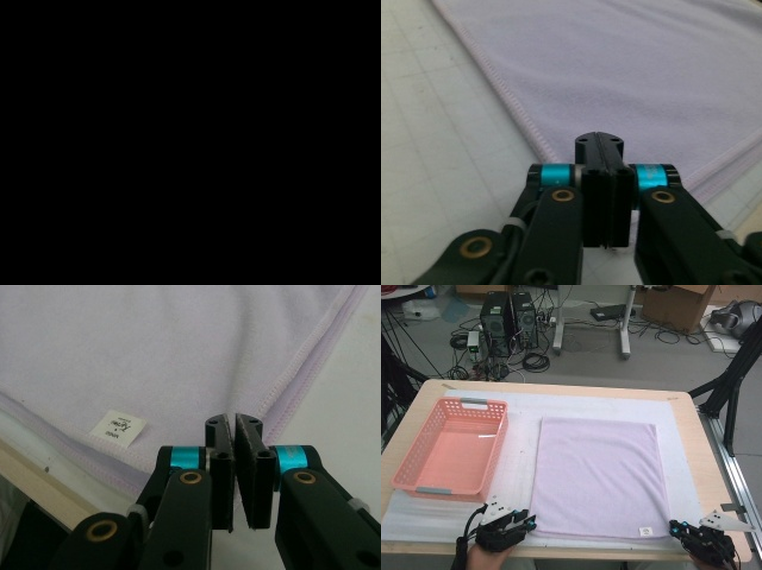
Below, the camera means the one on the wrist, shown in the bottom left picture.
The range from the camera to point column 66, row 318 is 23.6 cm.
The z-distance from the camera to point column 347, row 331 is 16.8 cm.
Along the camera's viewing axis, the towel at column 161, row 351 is 19.0 cm out.
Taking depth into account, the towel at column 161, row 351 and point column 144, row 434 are 7.2 cm apart.
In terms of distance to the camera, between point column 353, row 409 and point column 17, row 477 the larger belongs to point column 17, row 477.
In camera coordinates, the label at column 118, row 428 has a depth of 15.7 cm.
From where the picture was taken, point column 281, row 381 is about 15.5 cm away.
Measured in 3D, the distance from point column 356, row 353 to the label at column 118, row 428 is 15.5 cm.
